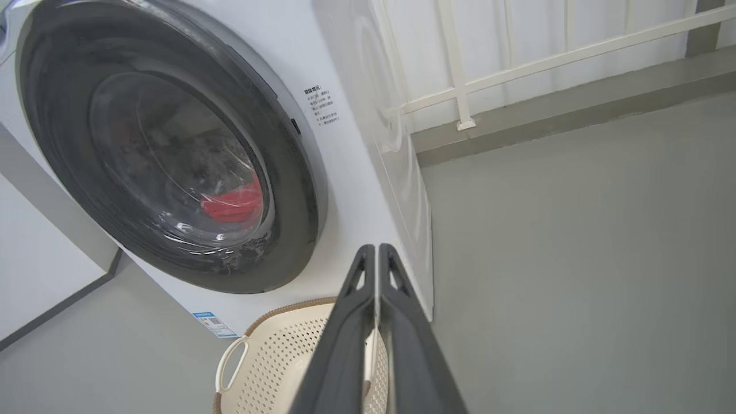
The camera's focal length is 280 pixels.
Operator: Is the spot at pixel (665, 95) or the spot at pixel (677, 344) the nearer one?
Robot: The spot at pixel (677, 344)
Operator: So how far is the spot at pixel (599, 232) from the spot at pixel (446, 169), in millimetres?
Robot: 622 mm
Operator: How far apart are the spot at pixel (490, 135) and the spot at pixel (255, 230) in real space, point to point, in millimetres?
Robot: 1015 mm
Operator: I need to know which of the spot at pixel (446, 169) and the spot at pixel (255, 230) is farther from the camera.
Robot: The spot at pixel (446, 169)
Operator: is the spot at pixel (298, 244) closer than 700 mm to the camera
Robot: Yes
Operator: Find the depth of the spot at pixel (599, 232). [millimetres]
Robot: 658 mm
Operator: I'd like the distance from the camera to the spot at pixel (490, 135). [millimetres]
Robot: 1126 mm
